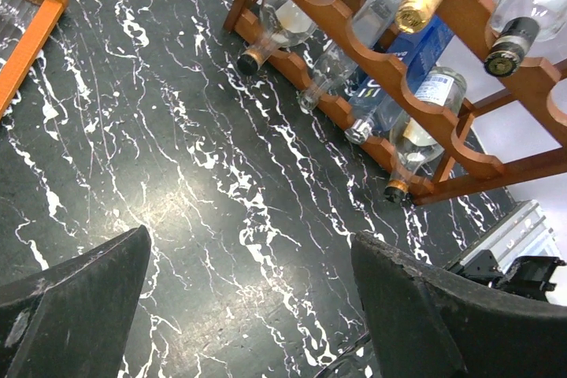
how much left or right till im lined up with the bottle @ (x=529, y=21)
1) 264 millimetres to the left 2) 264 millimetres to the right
2
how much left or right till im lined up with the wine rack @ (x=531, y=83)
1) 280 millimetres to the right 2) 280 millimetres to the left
1
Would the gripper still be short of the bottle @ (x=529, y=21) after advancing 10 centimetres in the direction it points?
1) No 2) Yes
2
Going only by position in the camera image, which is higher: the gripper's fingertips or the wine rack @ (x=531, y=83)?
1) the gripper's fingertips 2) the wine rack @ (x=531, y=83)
2
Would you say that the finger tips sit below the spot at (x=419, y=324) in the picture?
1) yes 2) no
2
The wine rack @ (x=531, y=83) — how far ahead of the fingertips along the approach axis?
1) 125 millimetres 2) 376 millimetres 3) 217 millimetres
3
